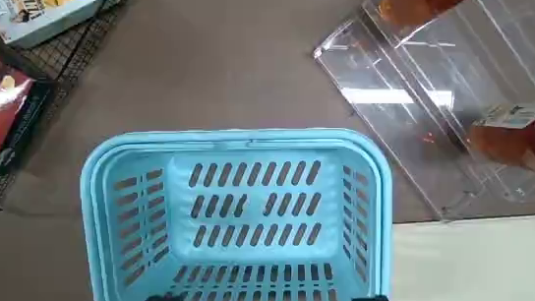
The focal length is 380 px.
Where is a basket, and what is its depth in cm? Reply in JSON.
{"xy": [263, 225], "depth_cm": 58.1}
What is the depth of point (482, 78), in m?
0.541
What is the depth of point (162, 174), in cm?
54.5
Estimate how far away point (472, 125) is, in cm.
51.4
